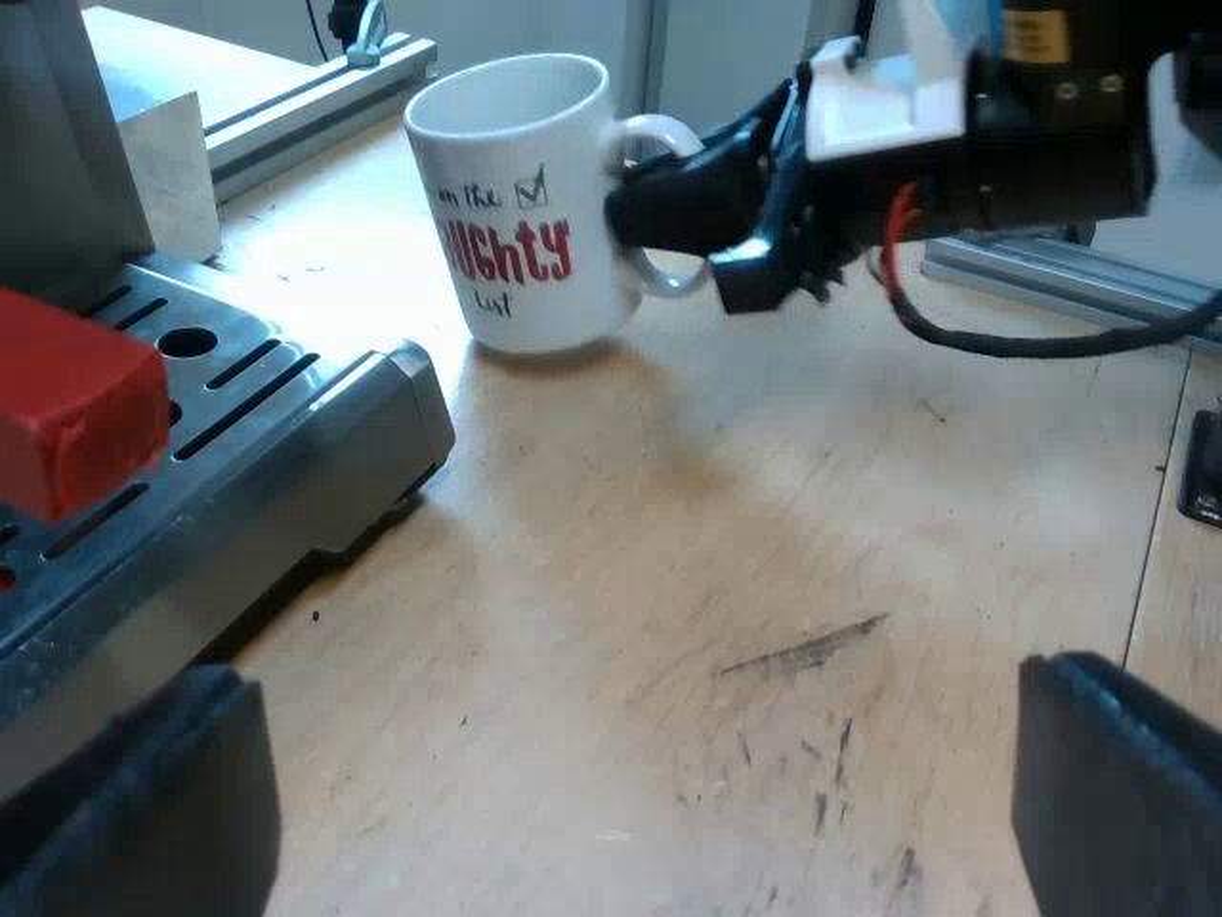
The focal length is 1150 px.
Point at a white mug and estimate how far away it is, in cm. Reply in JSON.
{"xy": [516, 138], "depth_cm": 41.0}
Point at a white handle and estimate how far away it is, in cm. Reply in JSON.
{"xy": [659, 128], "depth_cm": 42.8}
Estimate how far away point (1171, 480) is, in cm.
47.2
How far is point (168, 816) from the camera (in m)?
0.090
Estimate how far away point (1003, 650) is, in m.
0.389
